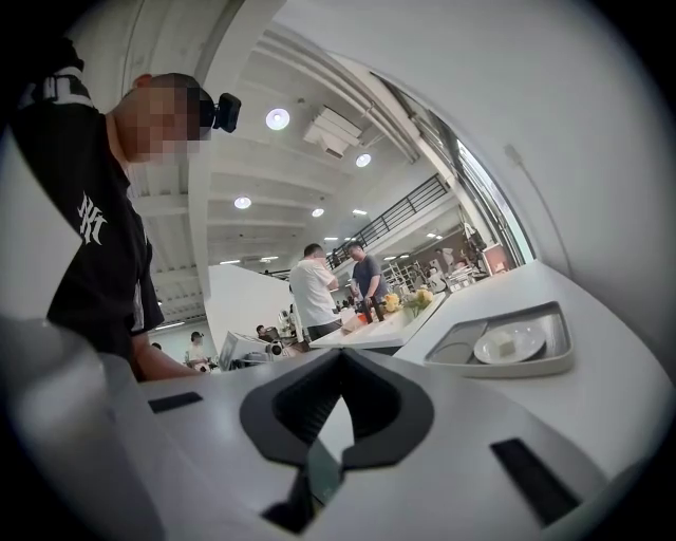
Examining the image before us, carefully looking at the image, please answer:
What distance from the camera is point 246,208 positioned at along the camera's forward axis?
14.893 ft

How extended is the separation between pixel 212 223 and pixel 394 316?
19.134 feet

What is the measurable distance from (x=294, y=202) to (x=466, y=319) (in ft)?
18.861

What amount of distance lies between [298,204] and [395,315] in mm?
5395

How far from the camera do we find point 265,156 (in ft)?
11.447

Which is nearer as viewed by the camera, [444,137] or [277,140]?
[444,137]

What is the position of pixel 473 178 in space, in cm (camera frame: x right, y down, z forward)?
(231.4, -162.2, 208.1)

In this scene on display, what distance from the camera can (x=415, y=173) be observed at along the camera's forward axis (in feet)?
15.619

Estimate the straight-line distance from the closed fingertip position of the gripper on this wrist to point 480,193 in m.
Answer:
3.873

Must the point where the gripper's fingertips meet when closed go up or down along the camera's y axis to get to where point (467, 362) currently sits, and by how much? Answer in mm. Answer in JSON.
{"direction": "down", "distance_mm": 140}

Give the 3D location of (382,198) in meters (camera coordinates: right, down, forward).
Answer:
(1.539, -2.701, 5.551)

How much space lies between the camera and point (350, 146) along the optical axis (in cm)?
421.6

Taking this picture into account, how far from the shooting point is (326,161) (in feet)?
14.407

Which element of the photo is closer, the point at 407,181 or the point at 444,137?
the point at 444,137

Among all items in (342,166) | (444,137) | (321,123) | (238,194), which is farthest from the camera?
(342,166)

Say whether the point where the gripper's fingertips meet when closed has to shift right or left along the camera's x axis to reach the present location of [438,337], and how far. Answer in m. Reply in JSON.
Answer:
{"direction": "right", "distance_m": 0.344}

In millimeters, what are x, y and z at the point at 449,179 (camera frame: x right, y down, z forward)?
(2959, -2512, 3535)

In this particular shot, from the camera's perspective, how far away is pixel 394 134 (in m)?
3.719

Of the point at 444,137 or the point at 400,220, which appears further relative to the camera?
the point at 400,220

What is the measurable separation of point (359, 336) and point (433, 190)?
18.311ft

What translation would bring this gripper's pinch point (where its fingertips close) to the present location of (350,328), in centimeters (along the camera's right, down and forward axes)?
(7.4, 40.0, 110.3)

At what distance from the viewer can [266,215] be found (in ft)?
16.902

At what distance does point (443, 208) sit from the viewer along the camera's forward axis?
14.471ft

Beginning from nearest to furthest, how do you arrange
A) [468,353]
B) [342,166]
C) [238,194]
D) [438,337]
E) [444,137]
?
[468,353], [438,337], [444,137], [238,194], [342,166]

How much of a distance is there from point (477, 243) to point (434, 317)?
3.759m

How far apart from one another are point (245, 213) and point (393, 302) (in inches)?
215.34

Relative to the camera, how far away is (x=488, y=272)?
275.4cm
